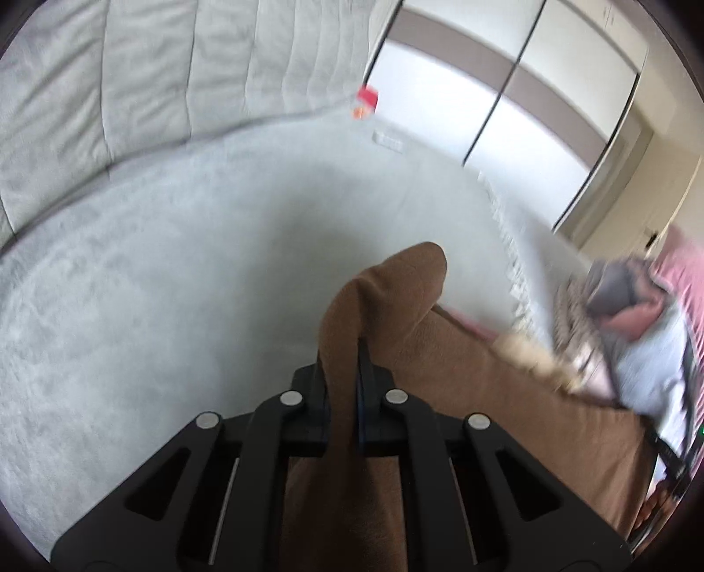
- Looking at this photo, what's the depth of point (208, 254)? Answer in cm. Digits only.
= 24.0
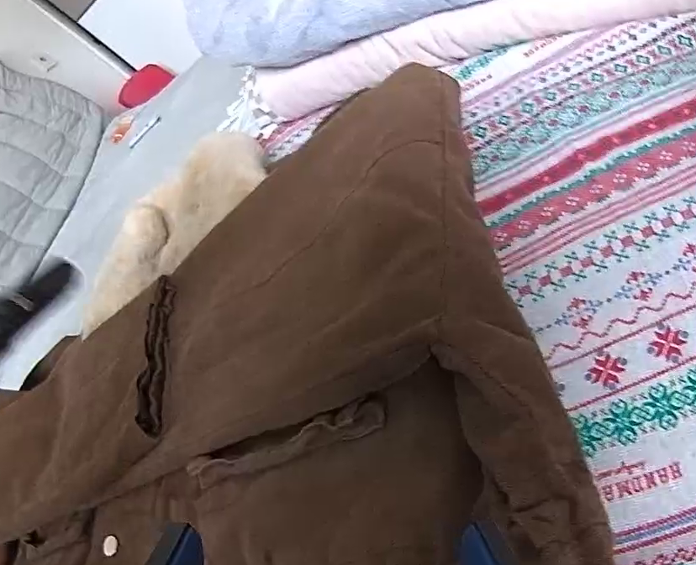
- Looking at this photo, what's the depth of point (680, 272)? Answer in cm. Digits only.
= 20.0
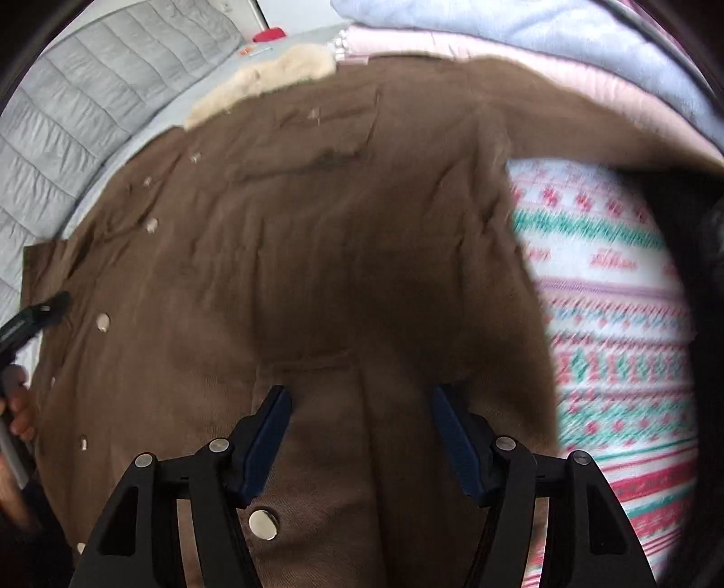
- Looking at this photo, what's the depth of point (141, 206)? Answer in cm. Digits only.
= 25.0
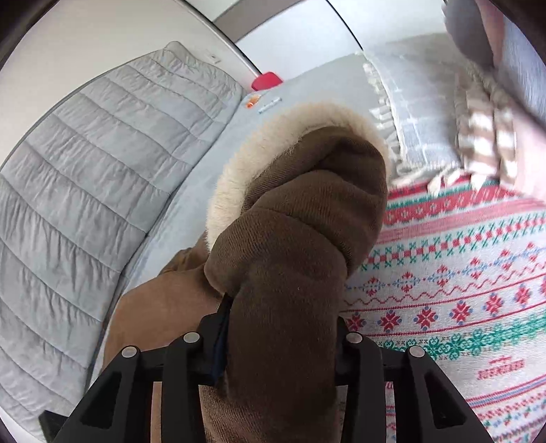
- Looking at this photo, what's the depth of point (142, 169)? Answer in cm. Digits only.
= 60.3
